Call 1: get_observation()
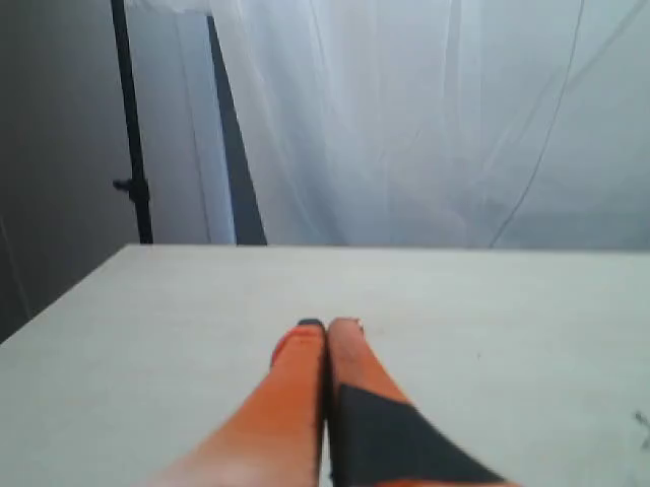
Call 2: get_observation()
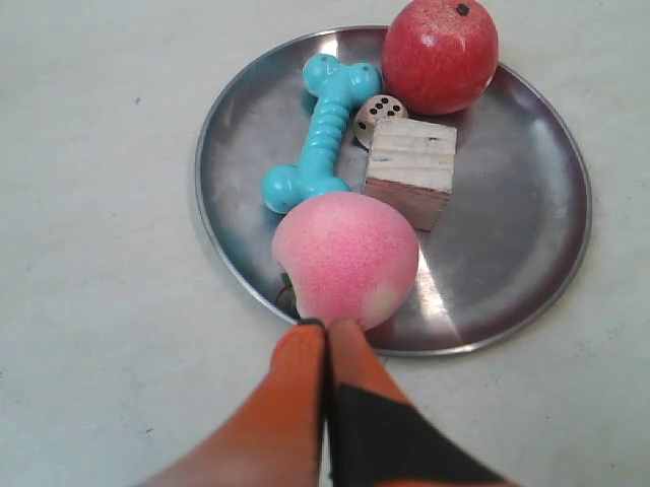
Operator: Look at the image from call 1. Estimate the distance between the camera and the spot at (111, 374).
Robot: 48.6 centimetres
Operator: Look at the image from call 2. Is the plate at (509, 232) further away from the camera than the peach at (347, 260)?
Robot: Yes
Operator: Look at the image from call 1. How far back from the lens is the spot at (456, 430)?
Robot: 39.6 centimetres
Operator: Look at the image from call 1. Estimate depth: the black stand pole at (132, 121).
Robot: 79.7 centimetres
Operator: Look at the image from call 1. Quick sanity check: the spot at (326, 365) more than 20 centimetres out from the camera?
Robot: No
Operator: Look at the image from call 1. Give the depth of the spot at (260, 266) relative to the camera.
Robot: 69.4 centimetres
